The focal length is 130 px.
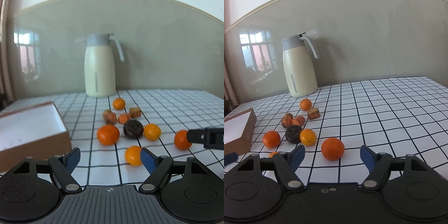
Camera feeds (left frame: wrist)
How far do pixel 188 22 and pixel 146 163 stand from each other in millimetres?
832

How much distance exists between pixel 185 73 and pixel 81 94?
23.42 inches

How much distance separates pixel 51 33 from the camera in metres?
0.53

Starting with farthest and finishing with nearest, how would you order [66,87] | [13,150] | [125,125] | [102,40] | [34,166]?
[66,87] > [102,40] > [125,125] > [13,150] > [34,166]

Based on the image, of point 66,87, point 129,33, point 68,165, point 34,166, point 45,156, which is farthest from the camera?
point 66,87

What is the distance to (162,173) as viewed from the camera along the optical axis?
71mm

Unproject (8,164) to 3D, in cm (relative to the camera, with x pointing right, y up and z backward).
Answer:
(-18.2, -8.9, -15.6)

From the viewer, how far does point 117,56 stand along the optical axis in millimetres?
597

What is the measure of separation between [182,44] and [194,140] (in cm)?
68.5

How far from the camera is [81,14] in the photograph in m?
0.50

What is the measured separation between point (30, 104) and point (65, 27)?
1.363 ft

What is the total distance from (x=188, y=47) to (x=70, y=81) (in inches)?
27.38

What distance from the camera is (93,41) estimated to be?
1.489 ft

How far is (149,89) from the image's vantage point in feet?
2.09

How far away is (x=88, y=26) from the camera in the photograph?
1.746ft

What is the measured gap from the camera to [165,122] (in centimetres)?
32.1

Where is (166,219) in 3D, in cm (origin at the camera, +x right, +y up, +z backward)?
(2.3, -4.3, -3.5)

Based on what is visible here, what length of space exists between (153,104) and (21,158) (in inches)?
16.48

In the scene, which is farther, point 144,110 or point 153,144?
point 144,110

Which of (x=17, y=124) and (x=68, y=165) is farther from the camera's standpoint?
(x=17, y=124)

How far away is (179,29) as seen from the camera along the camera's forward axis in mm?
546

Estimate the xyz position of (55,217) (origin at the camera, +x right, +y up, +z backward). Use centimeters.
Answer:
(-2.3, -4.2, -3.5)

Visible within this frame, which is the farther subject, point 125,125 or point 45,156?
point 125,125
